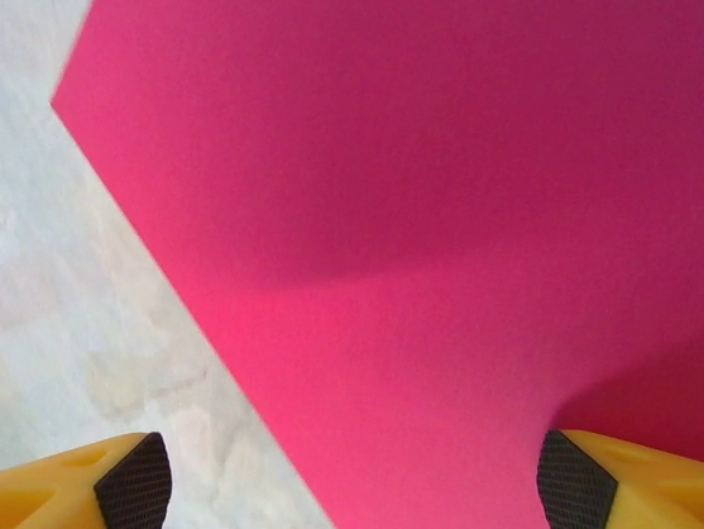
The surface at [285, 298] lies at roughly 11.6 cm from the camera.
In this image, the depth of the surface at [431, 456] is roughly 10.9 cm.
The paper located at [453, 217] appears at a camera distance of 8.8 cm.
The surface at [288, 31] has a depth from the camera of 9.3 cm.
